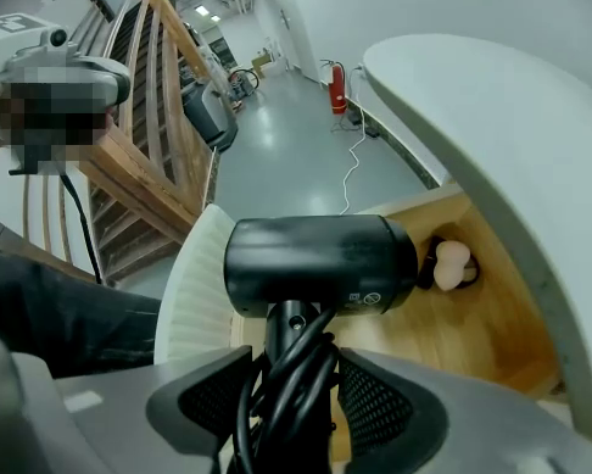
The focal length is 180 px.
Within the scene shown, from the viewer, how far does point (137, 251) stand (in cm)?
120.0

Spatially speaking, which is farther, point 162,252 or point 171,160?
point 162,252

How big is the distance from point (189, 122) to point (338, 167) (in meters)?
1.277

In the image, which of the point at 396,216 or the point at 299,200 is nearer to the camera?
the point at 396,216

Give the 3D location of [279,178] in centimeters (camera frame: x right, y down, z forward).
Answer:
(-11.3, -40.5, 125.0)

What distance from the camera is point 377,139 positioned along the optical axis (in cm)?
119.4

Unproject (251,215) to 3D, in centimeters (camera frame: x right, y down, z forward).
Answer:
(-28.3, -14.3, 115.8)

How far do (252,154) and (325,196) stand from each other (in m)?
0.858

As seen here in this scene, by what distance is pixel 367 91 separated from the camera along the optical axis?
1.117 m

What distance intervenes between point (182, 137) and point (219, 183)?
18.25 inches

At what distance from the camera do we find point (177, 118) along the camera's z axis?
1139mm

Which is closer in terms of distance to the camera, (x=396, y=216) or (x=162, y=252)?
(x=396, y=216)

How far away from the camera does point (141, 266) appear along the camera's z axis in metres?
1.239

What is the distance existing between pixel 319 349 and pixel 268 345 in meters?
0.031

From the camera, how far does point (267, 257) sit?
111 millimetres

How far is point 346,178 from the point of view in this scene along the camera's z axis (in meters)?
1.084

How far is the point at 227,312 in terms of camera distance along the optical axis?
17.3 cm

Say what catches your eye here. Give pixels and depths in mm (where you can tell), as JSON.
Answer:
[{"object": "hair dryer", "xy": [318, 266], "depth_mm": 109}, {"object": "open drawer", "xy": [482, 317]}]
